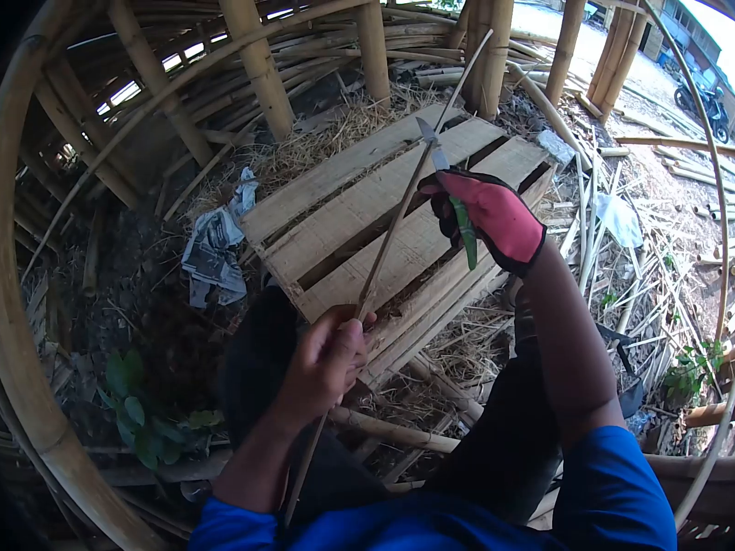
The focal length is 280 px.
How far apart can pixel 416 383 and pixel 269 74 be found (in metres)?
1.138

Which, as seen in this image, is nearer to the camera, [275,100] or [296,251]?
[296,251]

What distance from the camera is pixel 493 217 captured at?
0.263 m

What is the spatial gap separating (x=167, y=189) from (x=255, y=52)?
79.1cm

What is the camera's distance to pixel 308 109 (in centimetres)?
126.5

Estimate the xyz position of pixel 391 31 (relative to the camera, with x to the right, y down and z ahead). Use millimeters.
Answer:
(109, -1389, 1151)

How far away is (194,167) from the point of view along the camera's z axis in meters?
1.147

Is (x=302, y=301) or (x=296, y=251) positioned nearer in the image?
(x=302, y=301)

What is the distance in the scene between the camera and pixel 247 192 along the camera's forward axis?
0.948 meters

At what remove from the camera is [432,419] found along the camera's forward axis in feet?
2.173

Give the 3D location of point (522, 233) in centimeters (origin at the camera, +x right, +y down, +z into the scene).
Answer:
(15.6, -4.3, 25.2)

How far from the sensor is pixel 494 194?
25.1cm

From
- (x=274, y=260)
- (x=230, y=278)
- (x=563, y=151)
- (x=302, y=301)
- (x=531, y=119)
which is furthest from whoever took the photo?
(x=531, y=119)

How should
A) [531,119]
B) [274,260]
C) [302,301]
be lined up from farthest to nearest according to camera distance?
[531,119], [274,260], [302,301]

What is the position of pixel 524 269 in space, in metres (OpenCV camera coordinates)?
(0.177, -0.006, 0.283)

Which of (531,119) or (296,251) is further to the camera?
(531,119)

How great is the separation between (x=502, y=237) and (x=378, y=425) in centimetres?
52.9

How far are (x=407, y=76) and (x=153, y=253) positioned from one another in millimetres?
1634

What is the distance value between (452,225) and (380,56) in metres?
0.972

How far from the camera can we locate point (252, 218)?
0.515 m

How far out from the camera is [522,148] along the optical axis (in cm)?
50.2

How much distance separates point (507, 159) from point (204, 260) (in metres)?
0.903

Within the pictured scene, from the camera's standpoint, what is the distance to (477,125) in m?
0.557
